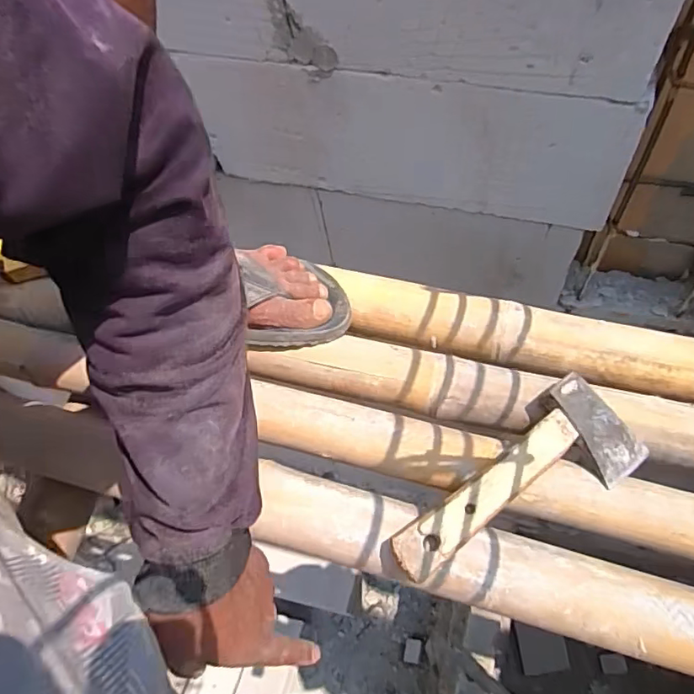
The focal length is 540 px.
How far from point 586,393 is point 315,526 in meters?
0.264

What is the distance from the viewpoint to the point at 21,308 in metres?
0.625

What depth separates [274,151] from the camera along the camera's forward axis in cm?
80.1

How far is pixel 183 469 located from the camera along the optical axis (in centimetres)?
29.9

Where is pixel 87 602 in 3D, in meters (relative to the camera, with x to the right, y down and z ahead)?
(-0.129, 0.129, 0.277)

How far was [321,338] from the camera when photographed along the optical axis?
0.545 metres

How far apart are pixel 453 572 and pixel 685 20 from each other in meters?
0.618

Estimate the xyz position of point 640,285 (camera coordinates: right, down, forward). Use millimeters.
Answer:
(506, -103, 891)

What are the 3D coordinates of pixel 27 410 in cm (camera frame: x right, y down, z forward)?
(-30.4, 6.3, 54.5)

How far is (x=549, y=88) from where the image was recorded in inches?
23.38

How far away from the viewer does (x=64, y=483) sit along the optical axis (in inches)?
20.96

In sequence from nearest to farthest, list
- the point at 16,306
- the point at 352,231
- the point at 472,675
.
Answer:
the point at 16,306 < the point at 352,231 < the point at 472,675

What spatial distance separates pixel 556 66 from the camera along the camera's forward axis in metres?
0.572

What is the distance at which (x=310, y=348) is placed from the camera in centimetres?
55.0

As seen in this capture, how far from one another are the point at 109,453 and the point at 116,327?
31.9cm

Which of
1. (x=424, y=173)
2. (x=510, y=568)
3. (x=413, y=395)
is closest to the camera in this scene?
(x=510, y=568)

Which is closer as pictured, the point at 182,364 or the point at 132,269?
the point at 132,269

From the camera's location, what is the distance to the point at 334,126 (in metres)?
0.733

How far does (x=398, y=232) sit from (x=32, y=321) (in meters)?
0.516

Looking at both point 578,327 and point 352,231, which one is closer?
point 578,327

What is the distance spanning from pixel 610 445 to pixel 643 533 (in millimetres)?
77

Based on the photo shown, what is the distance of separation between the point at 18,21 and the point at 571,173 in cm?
63.9

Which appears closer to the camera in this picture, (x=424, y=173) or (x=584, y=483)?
(x=584, y=483)
